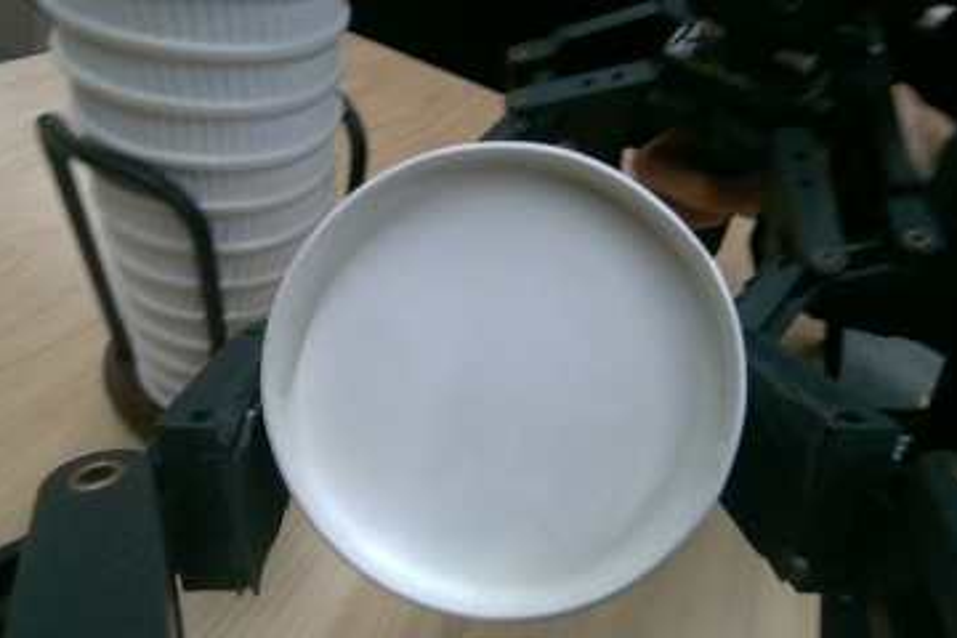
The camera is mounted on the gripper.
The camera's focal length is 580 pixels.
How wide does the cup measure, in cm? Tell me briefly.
In reality, the cup is 5.7 centimetres wide.
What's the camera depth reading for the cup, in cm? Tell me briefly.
The cup lies at roughly 7.3 centimetres from the camera.
